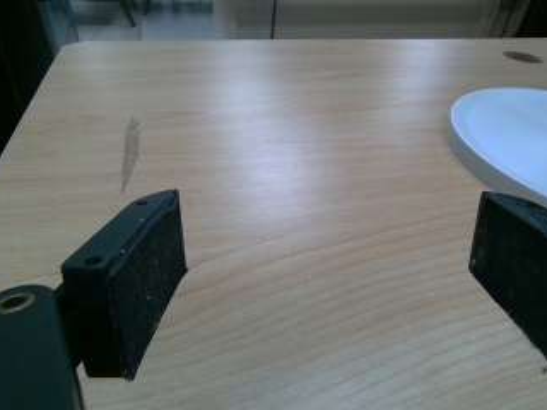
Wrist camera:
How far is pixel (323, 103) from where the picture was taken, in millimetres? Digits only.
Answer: 314
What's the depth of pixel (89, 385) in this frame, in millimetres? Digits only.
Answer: 122
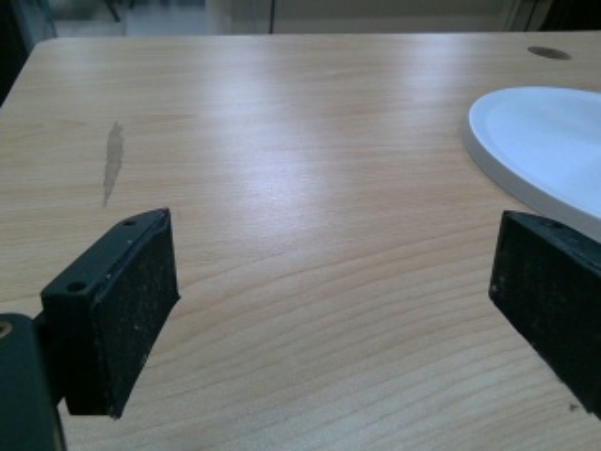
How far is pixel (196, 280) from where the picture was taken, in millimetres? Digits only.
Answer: 167
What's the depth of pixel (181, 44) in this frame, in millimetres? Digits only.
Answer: 400
